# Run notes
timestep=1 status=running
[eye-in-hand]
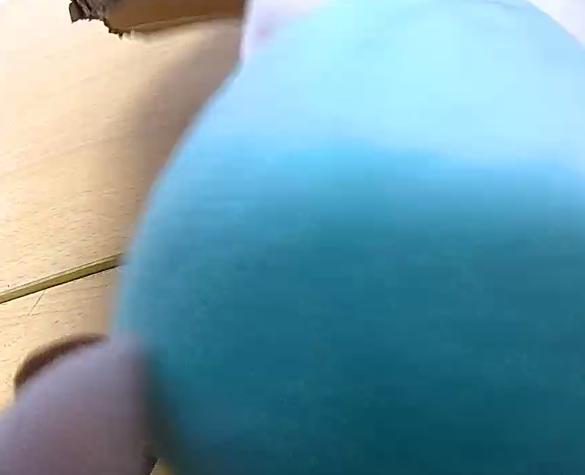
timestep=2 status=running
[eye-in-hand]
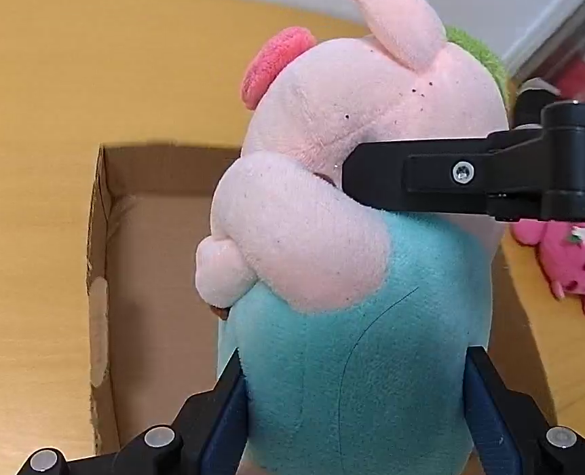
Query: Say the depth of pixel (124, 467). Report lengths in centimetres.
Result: Maybe 6.8 centimetres.
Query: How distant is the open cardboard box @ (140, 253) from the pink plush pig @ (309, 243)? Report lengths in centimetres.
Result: 33.8 centimetres
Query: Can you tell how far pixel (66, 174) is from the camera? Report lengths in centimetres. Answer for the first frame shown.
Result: 21.4 centimetres or so.
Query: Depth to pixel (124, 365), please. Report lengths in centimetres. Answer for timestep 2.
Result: Pixel (124, 365) sits about 33.6 centimetres away.
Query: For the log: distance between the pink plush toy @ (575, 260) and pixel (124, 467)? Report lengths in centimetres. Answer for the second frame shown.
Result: It comes to 69.1 centimetres.
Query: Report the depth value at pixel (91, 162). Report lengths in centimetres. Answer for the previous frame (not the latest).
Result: 21.5 centimetres, roughly.
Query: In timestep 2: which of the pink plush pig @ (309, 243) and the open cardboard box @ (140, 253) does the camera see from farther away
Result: The open cardboard box is deeper.
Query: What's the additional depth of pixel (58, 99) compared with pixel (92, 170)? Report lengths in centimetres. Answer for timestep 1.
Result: By about 6.2 centimetres.
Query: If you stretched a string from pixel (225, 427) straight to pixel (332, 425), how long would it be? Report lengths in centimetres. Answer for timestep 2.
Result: Straight line: 2.8 centimetres.
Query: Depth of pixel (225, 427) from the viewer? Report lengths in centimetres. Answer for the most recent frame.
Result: Roughly 8.8 centimetres.
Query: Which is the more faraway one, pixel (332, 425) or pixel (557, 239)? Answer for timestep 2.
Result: I'd go with pixel (557, 239).
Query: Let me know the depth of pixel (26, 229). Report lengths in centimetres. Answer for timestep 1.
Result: I'd say 19.3 centimetres.
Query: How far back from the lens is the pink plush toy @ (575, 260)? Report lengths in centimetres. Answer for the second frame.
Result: Estimated at 55.8 centimetres.
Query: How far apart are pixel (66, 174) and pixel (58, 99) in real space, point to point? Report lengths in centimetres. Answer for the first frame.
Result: Just about 10.5 centimetres.
